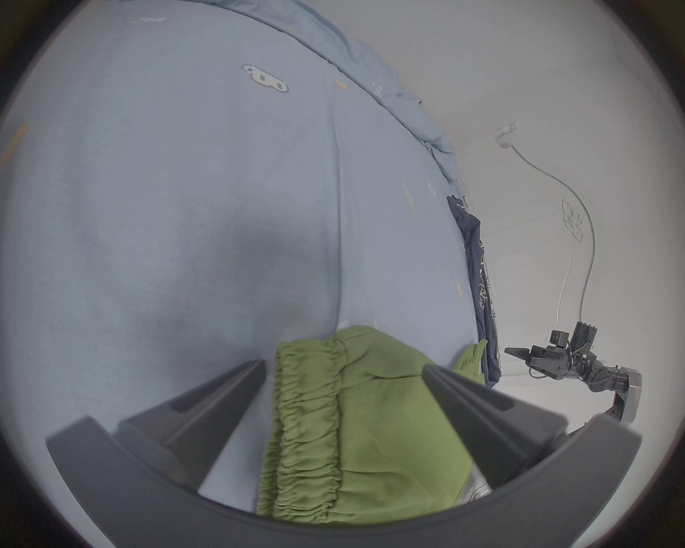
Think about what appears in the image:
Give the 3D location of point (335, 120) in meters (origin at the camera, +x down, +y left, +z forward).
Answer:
(-0.176, 0.010, 0.174)

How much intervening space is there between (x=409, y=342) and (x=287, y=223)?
145 mm

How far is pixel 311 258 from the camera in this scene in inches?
4.28

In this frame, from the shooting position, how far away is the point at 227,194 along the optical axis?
8.1 cm

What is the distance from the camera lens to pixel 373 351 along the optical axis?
10.6 cm

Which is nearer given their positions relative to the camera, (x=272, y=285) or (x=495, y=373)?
(x=272, y=285)

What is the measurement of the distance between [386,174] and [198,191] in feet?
0.71

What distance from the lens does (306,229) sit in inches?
4.37

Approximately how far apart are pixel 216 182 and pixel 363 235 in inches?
4.33

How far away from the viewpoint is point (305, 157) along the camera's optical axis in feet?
0.41

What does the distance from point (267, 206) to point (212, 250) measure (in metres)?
0.04

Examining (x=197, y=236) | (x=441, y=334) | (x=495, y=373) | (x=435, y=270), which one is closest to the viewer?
(x=197, y=236)

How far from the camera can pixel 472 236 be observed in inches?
20.59

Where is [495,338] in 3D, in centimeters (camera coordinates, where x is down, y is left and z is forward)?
(23.4, -55.0, 52.9)

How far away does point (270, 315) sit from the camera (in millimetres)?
83

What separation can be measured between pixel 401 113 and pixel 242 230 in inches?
22.54

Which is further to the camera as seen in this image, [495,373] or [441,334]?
[495,373]

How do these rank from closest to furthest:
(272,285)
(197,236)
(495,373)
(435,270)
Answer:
(197,236), (272,285), (435,270), (495,373)

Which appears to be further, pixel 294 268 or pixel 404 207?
pixel 404 207

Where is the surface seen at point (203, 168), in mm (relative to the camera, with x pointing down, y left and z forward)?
(-54, 72, 73)

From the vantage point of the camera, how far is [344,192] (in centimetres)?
14.8

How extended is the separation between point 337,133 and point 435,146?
688mm

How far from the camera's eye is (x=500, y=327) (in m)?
0.74
